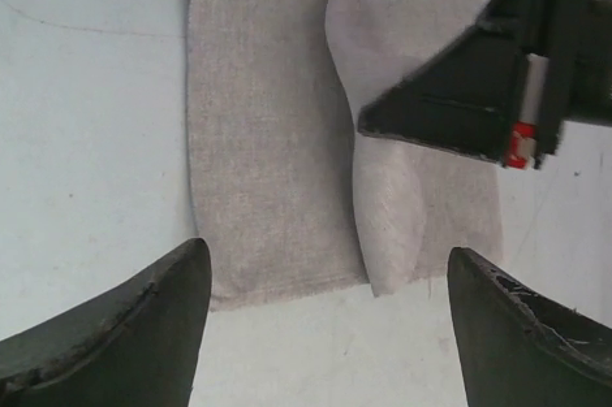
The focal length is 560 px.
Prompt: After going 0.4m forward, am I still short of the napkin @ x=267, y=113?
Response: Nope

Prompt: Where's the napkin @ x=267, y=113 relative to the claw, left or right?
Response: Easy: left.

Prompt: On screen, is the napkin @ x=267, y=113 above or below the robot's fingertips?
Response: The napkin @ x=267, y=113 appears above the robot's fingertips in the image.

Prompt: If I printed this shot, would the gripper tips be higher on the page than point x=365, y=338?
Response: Yep.

